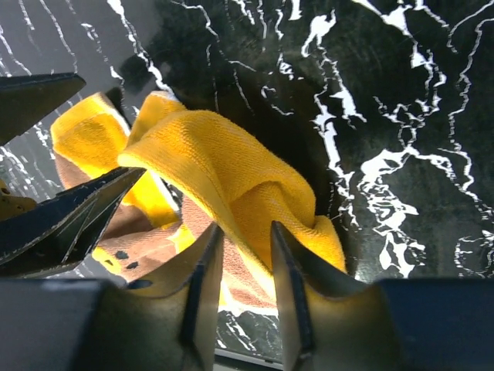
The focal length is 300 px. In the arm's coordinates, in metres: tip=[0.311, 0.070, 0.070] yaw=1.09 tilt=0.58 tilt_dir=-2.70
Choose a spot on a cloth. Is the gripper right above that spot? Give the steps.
Cloth: pixel (234, 183)
Where the gripper would land: (252, 221)
Offset right in the image: about -0.009 m
Offset up in the image: about 0.021 m
Image right, in the arm's axes = (cos(yaw), sin(yaw)) = (cos(1.09), sin(1.09)) = (0.462, 0.887)
Image up, in the arm's axes = (-sin(yaw), cos(yaw)) = (-0.887, 0.462)
Move = offset right * image right + offset up * image up = -0.009 * (0.462, 0.887) + 0.021 * (-0.887, 0.462) = (-0.023, 0.002) m
Goal = tip + move = (0.311, 0.070) + (-0.023, 0.002) = (0.288, 0.072) m
Distance to move = sqrt((-0.023)^2 + 0.002^2) = 0.023 m
Lined up (within 0.02 m)? 0.023 >= 0.02, so no
